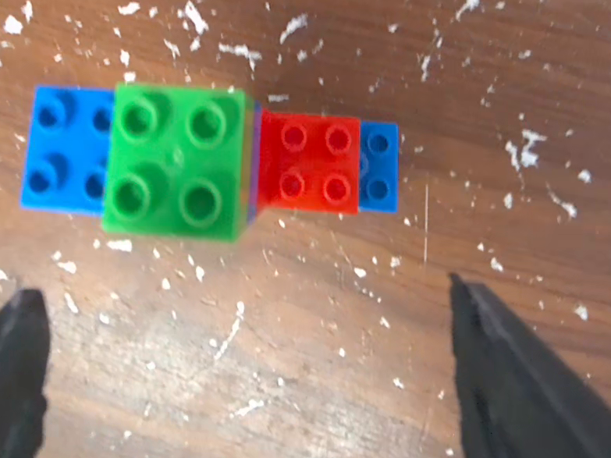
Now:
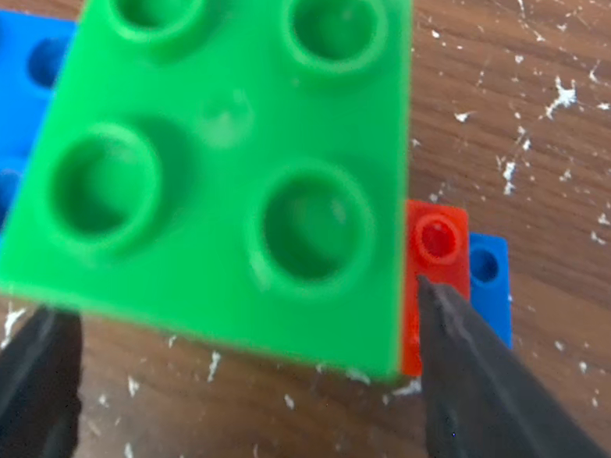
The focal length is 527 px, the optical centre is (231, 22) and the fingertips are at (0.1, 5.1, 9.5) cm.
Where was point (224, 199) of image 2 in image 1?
[173, 194]
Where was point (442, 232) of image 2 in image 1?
[342, 135]
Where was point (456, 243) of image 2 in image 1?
[349, 141]
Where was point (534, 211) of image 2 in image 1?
[441, 90]
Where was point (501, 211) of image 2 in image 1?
[418, 93]
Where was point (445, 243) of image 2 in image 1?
[343, 142]
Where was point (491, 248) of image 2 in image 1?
[382, 132]
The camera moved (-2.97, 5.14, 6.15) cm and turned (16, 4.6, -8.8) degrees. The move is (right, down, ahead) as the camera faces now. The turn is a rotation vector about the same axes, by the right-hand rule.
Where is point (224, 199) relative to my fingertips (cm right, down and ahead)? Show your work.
Match in image 1: (173, 194)
Lens distortion: small, but non-square pixels can throw off triangulation
Depth: about 4.5 cm
Right of the camera = (x - centre x) * depth / focal length = (224 - 231) * 4.5 / 527 = -0.1 cm
Down from the camera = (y - centre y) * depth / focal length = (199 - 22) * 4.5 / 527 = 1.5 cm
Offset = (right, down, depth) - fingertips = (-0.1, 1.5, 4.5) - (0.1, 5.1, 9.5) = (-0.2, -3.6, -5.0) cm
Between the fingers? no
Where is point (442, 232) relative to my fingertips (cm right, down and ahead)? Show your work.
Match in image 1: (342, 135)
Lens distortion: small
With the camera's turn undone = (342, 135) rotated by (-16, -4.6, 8.8) degrees = (276, 315)
Parallax in x = 276 - 442 = -166 px
Pixels from centre = 276 - 231 = 45 px
Depth = (focal length * move right - pixels from centre * move ahead) / parallax = (527 * (-2.97) - 45 * 6.15) / (-166) = (-1565.19 - 276.75) / (-166) = -1841.94 / (-166) = 11.1 cm
Right of the camera: about 4.4 cm
Down from the camera: about 4.1 cm
Offset = (right, down, depth) - fingertips = (4.4, 4.1, 11.1) - (0.1, 5.1, 9.5) = (4.3, -1.0, 1.6) cm
Between the fingers? no
